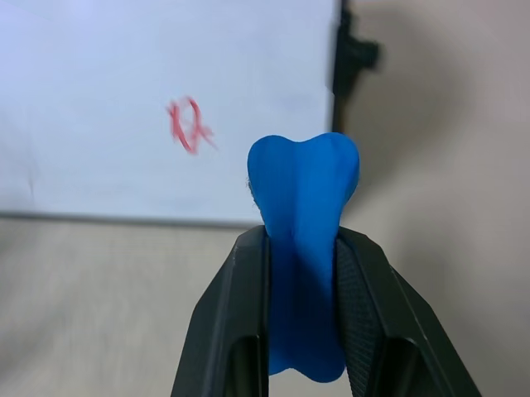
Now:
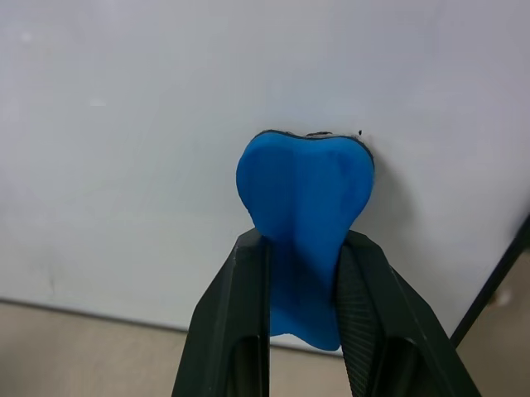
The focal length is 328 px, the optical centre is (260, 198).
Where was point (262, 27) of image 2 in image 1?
out of view
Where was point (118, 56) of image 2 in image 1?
out of view
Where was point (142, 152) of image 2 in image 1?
[90, 49]
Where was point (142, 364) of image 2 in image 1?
[105, 250]
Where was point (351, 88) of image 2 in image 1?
out of view
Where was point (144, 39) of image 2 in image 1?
out of view
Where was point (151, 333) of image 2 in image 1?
[112, 228]
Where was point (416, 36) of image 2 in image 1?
out of view
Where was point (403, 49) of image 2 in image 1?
out of view
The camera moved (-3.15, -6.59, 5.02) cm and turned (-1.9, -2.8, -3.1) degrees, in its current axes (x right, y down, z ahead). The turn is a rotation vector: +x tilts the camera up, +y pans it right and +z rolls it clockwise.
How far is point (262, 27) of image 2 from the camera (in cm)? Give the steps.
In image 1: out of view, so can't triangulate
Depth ~ 7.5 cm
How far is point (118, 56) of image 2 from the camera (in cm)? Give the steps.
In image 1: out of view, so can't triangulate
Depth ~ 8.8 cm
